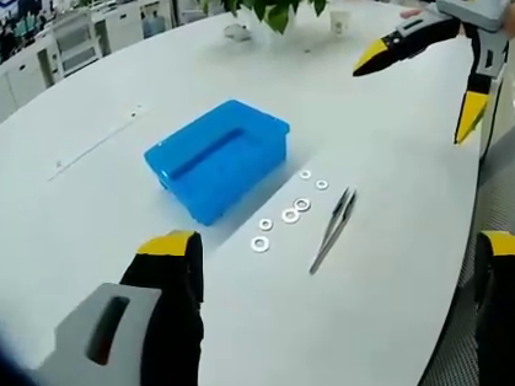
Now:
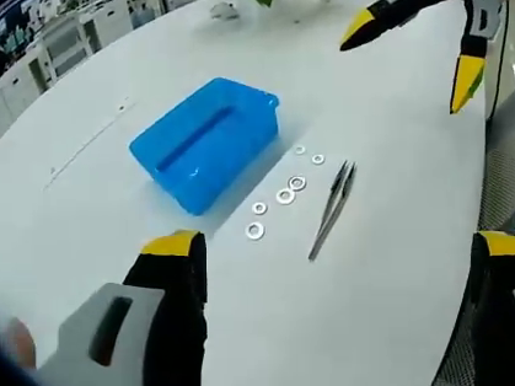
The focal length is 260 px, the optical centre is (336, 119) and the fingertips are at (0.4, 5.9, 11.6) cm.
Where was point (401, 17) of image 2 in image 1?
[412, 50]
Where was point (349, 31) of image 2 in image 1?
[362, 59]
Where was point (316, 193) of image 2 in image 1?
[319, 215]
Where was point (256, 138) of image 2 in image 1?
[265, 160]
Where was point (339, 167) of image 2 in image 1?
[341, 193]
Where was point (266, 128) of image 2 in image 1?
[275, 152]
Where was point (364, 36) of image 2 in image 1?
[376, 65]
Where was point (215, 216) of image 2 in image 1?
[223, 228]
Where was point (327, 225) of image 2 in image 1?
[328, 244]
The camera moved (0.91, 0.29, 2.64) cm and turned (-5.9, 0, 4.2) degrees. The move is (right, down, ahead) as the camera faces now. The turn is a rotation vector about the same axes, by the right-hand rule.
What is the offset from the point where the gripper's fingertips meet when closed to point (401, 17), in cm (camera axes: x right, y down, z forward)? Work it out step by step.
Same point in image 1: (412, 50)
Lens distortion: small
Without the rotation = (412, 50) rotated by (5.9, 0, -4.2) degrees = (408, 15)
Parallax in x = 408 - 401 = 7 px, too small to triangulate
Estimated depth ~ 24.7 cm
Right of the camera ~ 6.6 cm
Down from the camera ~ -10.5 cm
From the fingertips = (right, down, depth) - fingertips = (6.6, -10.5, 24.7) - (0.4, 5.9, 11.6) = (6.2, -16.4, 13.1) cm
Between the fingers? no
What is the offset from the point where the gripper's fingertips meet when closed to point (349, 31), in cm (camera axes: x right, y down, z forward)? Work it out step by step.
Same point in image 1: (362, 59)
Lens distortion: small
Without the rotation = (362, 59) rotated by (5.9, 0, -4.2) degrees = (357, 28)
Parallax in x = 357 - 349 = 8 px, too small to triangulate
Estimated depth ~ 25.3 cm
Right of the camera ~ 1.3 cm
Down from the camera ~ -9.0 cm
From the fingertips = (right, down, depth) - fingertips = (1.3, -9.0, 25.3) - (0.4, 5.9, 11.6) = (0.9, -14.9, 13.7) cm
Between the fingers? no
